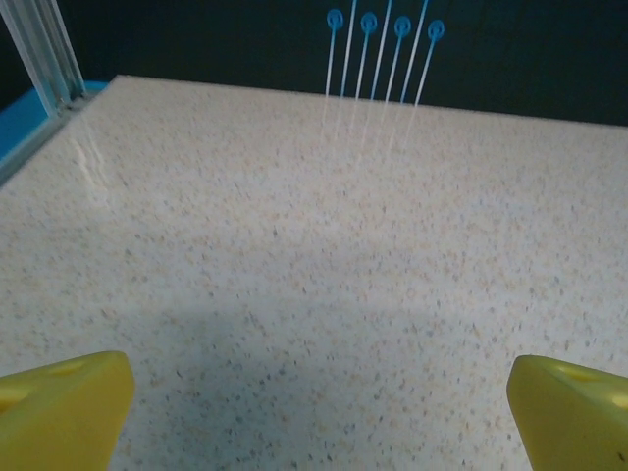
[request] How far is the surface at (527, 341) from where the picture was taken, in cm? Answer in JSON.
[reply] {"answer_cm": 23.9}
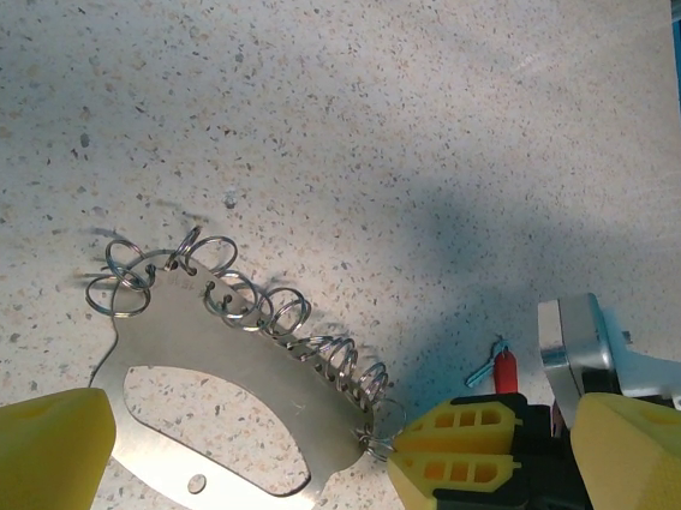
[request] How far is the surface at (629, 358) from where the picture was taken, in cm? Answer in JSON.
[reply] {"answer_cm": 16.5}
